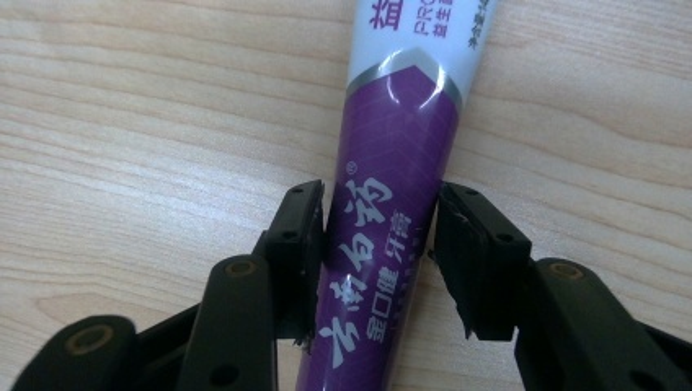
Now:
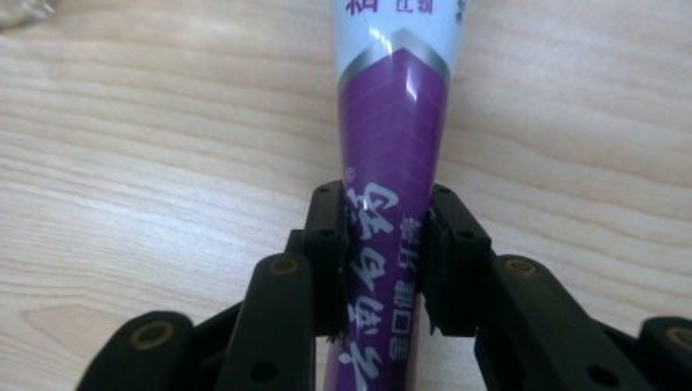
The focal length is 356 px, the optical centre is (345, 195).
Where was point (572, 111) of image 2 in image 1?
[654, 81]
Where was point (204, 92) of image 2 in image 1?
[222, 58]
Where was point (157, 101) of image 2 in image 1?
[168, 69]
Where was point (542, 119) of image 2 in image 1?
[617, 91]
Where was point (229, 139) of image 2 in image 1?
[251, 113]
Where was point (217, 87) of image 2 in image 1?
[237, 52]
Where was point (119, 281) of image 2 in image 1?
[135, 268]
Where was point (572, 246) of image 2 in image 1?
[639, 237]
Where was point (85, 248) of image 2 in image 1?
[96, 233]
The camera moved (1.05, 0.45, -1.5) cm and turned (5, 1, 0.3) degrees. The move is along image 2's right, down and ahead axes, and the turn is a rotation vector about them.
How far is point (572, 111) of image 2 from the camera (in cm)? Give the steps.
Same point in image 1: (654, 81)
Lens distortion: small
With the camera's turn undone = (654, 81) rotated by (-5, -1, -0.3) degrees = (636, 114)
Parallax in x = 636 - 572 = 64 px
Pixels from centre = 636 - 345 = 291 px
Depth = (focal length * move right - pixels from centre * move ahead) / parallax = (356 * 1.05 - 291 * (-1.5)) / 64 = (373.8 - (-436.5)) / 64 = 810.3 / 64 = 12.7 cm
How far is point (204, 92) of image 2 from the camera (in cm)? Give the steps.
Same point in image 1: (222, 58)
Lens distortion: small
With the camera's turn undone = (222, 58) rotated by (-5, -1, -0.3) degrees = (218, 93)
Parallax in x = 218 - 204 = 14 px
Pixels from centre = 218 - 345 = -127 px
Depth = (focal length * move right - pixels from centre * move ahead) / parallax = (356 * 1.05 - (-127) * (-1.5)) / 14 = (373.8 - 190.5) / 14 = 183.3 / 14 = 13.1 cm
